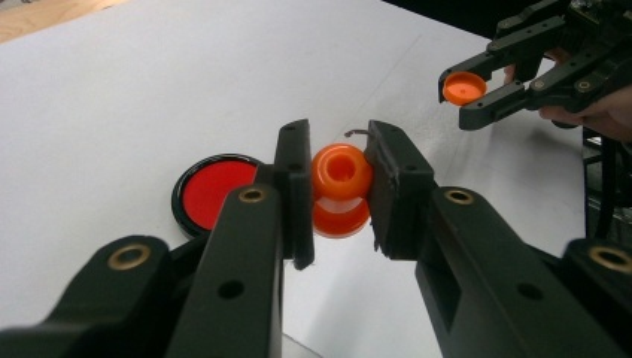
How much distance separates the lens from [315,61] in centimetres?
33.6

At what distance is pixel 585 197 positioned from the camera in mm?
267

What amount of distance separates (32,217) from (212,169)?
0.10 metres

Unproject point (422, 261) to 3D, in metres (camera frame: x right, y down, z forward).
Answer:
(0.027, 0.021, 0.082)

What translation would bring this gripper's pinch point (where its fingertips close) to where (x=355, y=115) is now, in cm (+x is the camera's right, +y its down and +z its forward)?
(3.1, -5.2, 18.3)

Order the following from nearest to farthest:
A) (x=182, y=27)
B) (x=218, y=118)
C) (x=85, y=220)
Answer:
(x=85, y=220), (x=218, y=118), (x=182, y=27)

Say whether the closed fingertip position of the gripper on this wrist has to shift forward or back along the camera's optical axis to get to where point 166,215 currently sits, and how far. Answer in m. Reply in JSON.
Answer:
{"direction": "forward", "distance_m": 0.094}

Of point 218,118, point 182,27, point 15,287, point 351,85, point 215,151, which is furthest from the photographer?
point 182,27

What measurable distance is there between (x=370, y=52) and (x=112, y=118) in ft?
0.87

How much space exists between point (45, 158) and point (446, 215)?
256 millimetres

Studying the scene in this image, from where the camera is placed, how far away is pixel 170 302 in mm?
62

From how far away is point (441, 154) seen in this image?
27.4 centimetres

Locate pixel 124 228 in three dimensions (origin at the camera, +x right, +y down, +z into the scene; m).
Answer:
(-0.114, 0.030, 0.191)

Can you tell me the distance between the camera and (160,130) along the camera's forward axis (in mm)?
246

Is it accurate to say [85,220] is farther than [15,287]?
Yes

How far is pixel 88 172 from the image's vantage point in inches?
8.39

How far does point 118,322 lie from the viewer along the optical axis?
0.05 m

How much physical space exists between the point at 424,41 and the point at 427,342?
352mm

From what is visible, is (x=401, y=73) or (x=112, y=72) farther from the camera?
(x=401, y=73)

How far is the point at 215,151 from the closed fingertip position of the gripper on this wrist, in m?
0.16

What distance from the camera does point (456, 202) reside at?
73mm

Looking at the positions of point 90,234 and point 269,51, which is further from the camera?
point 269,51

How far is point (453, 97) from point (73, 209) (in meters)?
0.25

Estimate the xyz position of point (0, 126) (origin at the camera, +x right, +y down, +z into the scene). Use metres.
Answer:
(-0.222, -0.037, 0.226)

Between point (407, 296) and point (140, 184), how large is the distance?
184mm

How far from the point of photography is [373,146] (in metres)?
0.10

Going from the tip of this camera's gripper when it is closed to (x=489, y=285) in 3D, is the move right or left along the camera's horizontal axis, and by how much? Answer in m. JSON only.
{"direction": "right", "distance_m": 0.023}
